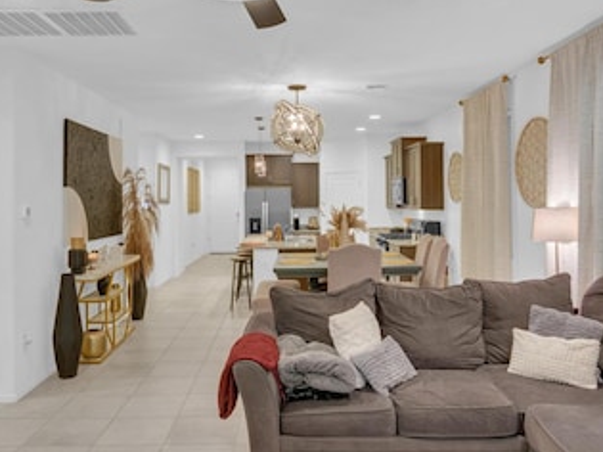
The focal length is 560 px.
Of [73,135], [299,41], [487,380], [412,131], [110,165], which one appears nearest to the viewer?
[487,380]

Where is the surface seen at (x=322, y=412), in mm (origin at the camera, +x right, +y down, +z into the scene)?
(106, 945, 2944)

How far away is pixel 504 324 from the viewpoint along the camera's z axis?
361 centimetres

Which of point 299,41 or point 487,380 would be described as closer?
point 487,380

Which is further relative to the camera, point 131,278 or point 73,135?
point 131,278

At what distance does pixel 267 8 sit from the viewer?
2266 mm

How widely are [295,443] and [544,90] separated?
3547 millimetres

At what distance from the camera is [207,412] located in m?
4.07

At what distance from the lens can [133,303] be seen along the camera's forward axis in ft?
22.8

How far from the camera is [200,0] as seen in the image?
3202 mm

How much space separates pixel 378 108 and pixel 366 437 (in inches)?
201

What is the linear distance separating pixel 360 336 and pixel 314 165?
8.45m

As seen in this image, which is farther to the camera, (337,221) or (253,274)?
(253,274)

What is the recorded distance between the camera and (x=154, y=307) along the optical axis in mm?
7806

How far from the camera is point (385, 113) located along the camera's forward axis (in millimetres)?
7778

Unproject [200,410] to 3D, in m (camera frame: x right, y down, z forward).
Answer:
(-0.73, 1.31, 4.10)

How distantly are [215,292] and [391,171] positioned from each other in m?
3.66

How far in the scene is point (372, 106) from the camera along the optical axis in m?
7.12

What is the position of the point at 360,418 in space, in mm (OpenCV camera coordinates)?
(299, 967, 2929)

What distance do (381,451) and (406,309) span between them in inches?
37.4

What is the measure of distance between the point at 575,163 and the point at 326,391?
2.57 m

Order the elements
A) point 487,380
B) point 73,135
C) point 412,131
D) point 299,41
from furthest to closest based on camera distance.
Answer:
point 412,131 > point 73,135 > point 299,41 > point 487,380

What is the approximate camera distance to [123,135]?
698 centimetres
